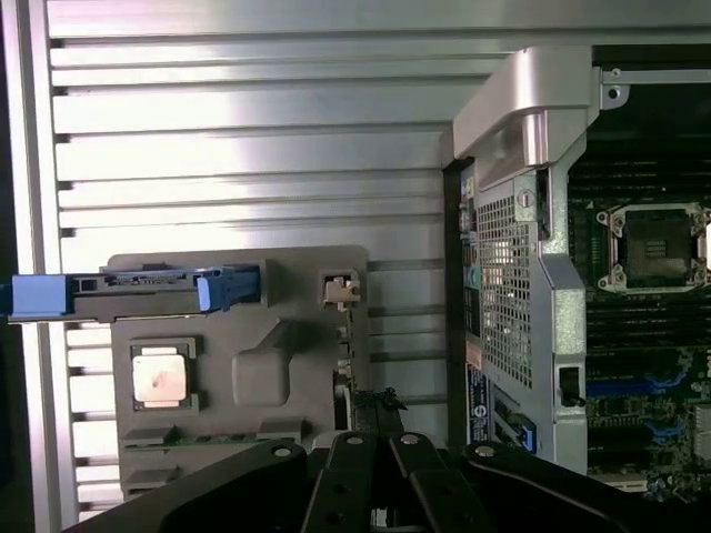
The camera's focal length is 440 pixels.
the spot at pixel (59,159) or the holder located at (239,368) in front	the holder located at (239,368)
depth at the spot at pixel (622,271)	366 millimeters
the spot at pixel (458,229) distance from lens	361 millimeters
the spot at pixel (632,257) depth from viewpoint	365 millimeters
viewer distance to the spot at pixel (149,359)	356 millimeters
